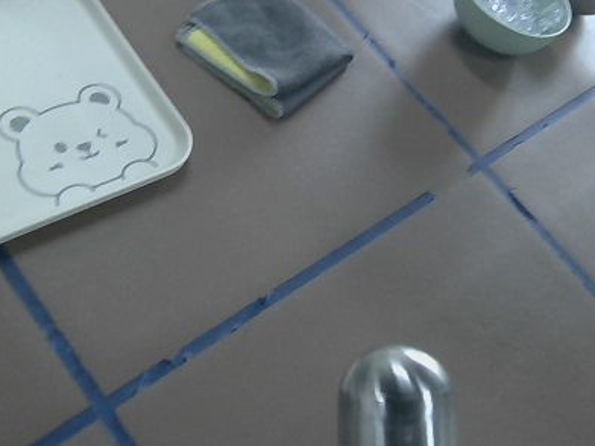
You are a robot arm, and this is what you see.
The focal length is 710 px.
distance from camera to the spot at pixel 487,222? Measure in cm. approx. 62.3 cm
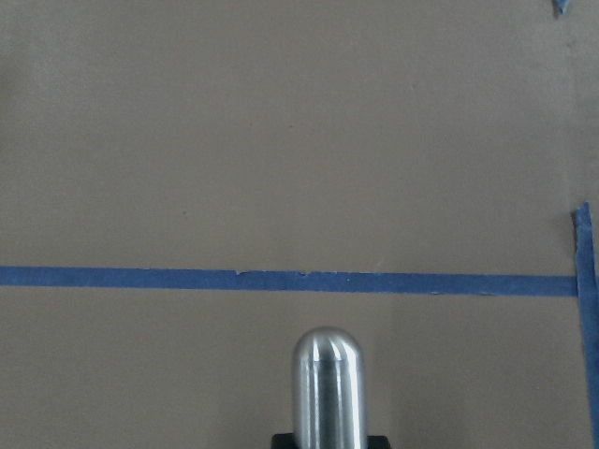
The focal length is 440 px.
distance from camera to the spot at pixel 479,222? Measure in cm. approx. 21.4 cm
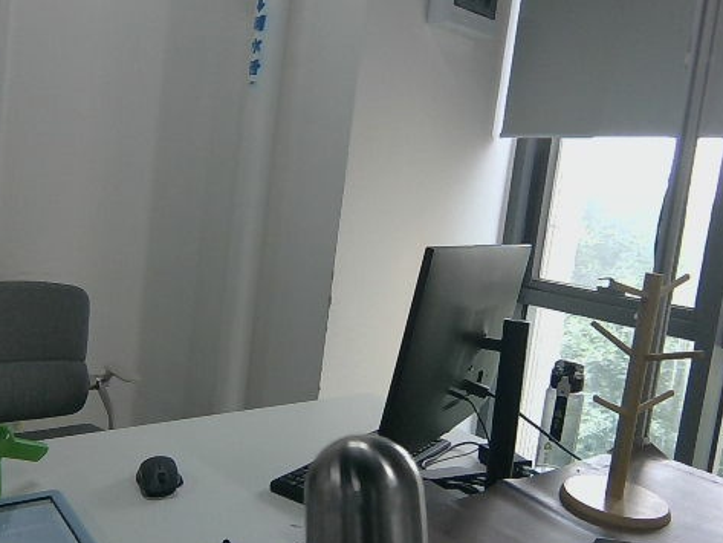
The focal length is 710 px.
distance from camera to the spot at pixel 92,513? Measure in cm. approx. 104.8 cm
